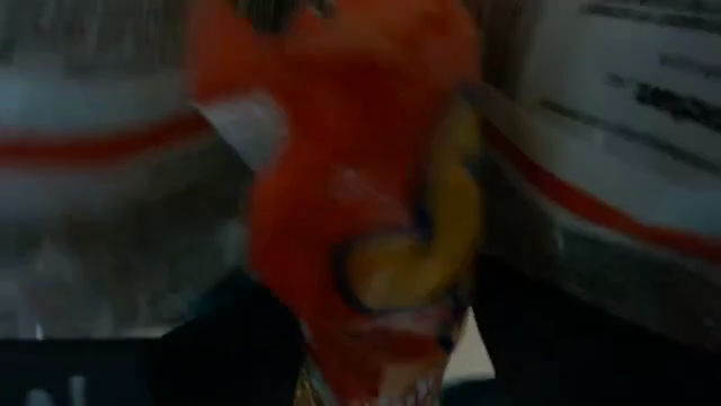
With depth held fixed, what translation aligns the gripper with the orange-red Maruchan packet at (x=366, y=208)? Roughly is fine. Answer: It needs 1 centimeter left and 3 centimeters up.
